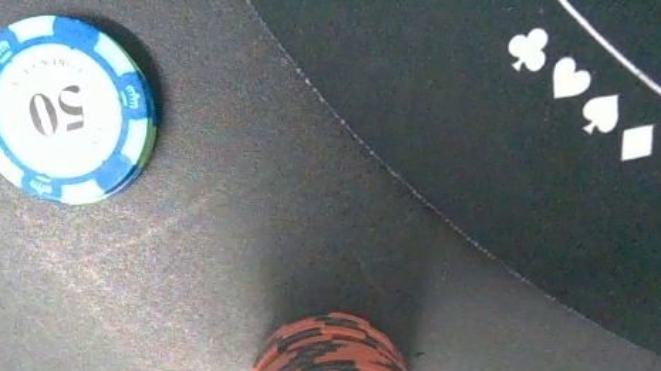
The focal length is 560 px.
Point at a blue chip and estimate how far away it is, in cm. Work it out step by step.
Pixel: (63, 111)
Edges: (0, 172), (121, 50)
Apparent span = √((121 - 0)² + (172 - 50)²) = 172 px
Real span ≈ 3.9 cm
Depth = focal length × real span / apparent span = 560 × 3.9 / 172 = 12.7 cm
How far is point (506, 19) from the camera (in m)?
0.119
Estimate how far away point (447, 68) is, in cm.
12.2
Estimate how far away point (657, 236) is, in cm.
13.0
